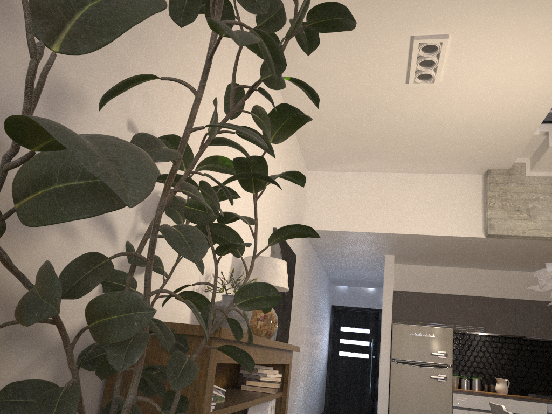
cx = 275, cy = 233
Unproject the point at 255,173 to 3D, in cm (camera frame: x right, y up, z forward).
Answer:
(-7, 20, 163)

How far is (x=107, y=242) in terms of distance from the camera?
1.82 meters

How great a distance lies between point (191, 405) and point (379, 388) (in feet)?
18.2

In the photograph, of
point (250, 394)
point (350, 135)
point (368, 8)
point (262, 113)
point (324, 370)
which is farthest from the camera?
point (324, 370)

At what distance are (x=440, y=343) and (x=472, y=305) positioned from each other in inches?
33.9

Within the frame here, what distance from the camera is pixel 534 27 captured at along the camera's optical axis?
3428mm

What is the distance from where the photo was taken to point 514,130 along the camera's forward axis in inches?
191

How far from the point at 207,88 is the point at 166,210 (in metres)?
0.88

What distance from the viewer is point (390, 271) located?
7150mm

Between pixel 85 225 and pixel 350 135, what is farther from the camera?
pixel 350 135

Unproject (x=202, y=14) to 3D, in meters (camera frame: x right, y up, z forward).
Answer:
(-0.40, 1.20, 2.63)

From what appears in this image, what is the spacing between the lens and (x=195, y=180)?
264cm

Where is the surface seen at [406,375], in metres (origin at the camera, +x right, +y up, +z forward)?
(1.82, -1.98, 6.65)

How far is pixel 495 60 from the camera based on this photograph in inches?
151

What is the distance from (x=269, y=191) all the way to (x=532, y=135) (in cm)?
284

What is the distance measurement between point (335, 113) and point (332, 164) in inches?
51.9

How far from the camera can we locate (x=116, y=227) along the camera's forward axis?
1877 mm

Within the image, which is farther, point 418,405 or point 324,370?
point 324,370

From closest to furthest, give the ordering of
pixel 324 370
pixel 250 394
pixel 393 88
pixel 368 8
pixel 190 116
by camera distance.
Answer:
pixel 190 116 < pixel 250 394 < pixel 368 8 < pixel 393 88 < pixel 324 370

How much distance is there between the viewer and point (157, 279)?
7.35 ft

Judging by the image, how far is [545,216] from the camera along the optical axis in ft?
18.2

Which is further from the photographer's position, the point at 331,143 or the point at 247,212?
the point at 331,143

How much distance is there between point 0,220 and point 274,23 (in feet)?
3.54
